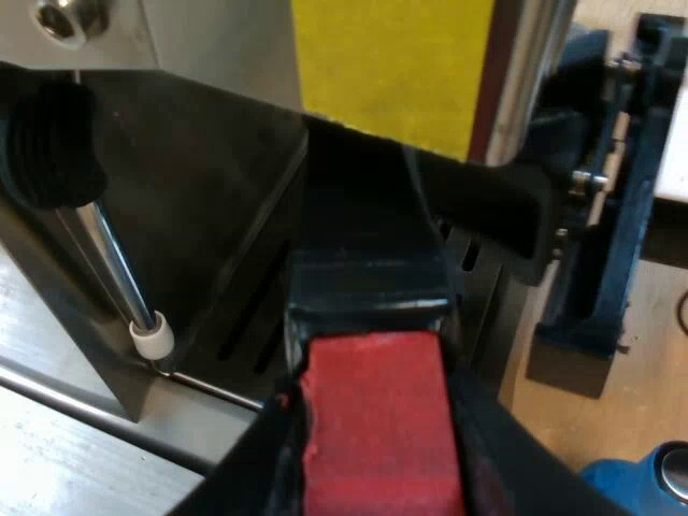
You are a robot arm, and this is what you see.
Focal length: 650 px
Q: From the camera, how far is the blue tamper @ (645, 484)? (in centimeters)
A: 23.2 cm
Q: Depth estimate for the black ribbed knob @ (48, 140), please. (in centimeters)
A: 14.8 cm
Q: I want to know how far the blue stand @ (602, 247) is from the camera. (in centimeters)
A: 17.9 cm
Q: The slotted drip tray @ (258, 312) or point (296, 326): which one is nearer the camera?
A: point (296, 326)
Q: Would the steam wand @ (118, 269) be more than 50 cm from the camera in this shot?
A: no
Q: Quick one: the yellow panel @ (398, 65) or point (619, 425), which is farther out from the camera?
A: point (619, 425)
